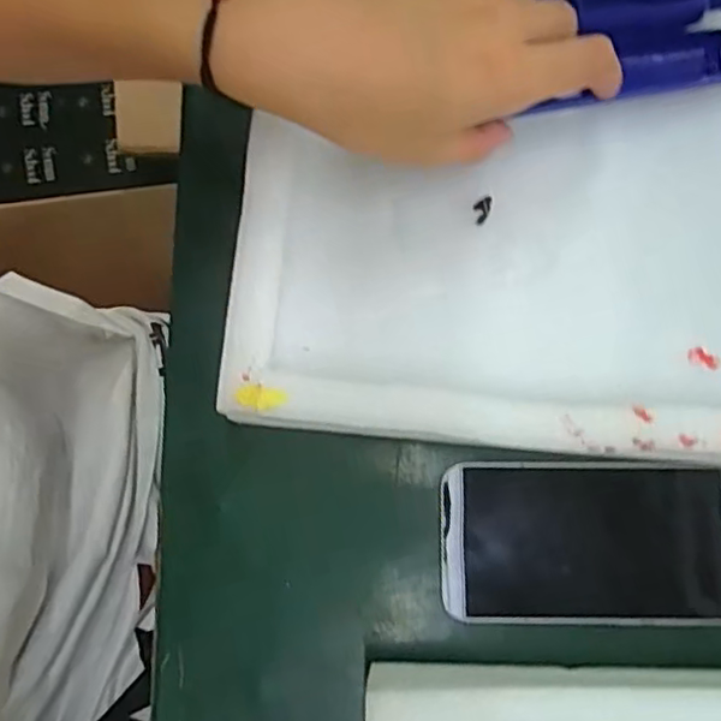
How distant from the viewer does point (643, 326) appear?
0.363 metres

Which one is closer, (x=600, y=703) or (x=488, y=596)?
(x=600, y=703)

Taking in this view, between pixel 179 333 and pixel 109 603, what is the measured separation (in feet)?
0.767

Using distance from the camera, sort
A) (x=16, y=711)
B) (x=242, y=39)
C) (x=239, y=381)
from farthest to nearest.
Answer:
(x=16, y=711)
(x=239, y=381)
(x=242, y=39)

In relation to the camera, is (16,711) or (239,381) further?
(16,711)

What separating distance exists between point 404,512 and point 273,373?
9.9 centimetres

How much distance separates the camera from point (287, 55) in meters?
0.282

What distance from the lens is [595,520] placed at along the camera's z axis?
35.5 centimetres

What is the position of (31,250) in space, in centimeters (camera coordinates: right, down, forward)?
(-28.5, -9.6, 63.9)

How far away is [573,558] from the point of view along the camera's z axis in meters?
0.352

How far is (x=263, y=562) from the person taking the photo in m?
0.366

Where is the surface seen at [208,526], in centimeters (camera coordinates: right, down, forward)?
(-7.7, 8.5, 37.3)

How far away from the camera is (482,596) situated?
1.145 feet

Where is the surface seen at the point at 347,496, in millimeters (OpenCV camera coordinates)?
(-6, 70, 373)

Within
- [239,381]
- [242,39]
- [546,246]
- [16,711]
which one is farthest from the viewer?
[16,711]

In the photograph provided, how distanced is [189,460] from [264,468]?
0.129ft

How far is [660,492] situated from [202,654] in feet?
0.784

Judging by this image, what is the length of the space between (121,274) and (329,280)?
0.335 m

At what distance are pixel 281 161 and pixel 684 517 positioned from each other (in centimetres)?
26.7

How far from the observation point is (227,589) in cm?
36.2

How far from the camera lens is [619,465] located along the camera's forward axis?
360mm

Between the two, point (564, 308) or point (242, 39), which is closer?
point (242, 39)

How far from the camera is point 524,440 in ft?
1.083
